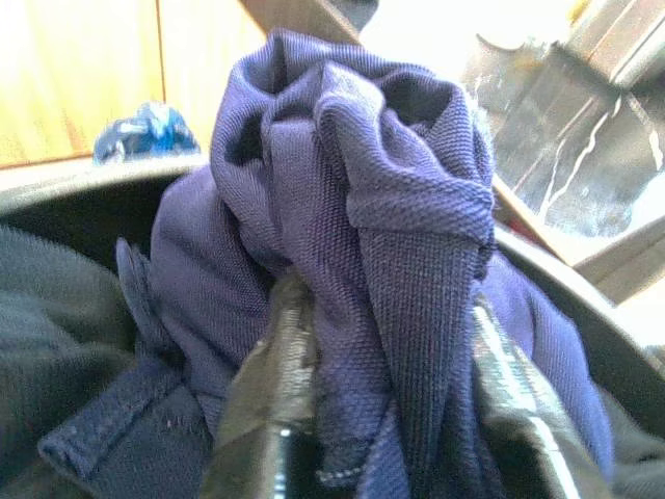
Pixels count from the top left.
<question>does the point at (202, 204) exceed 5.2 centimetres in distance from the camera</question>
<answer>Yes.</answer>
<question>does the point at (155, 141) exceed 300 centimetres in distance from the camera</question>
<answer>No.</answer>
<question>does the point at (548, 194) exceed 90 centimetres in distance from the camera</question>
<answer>No.</answer>
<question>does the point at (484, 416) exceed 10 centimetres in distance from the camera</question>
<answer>No.</answer>
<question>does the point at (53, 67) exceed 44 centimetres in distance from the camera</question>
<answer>Yes.</answer>
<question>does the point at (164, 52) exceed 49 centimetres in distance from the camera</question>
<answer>Yes.</answer>
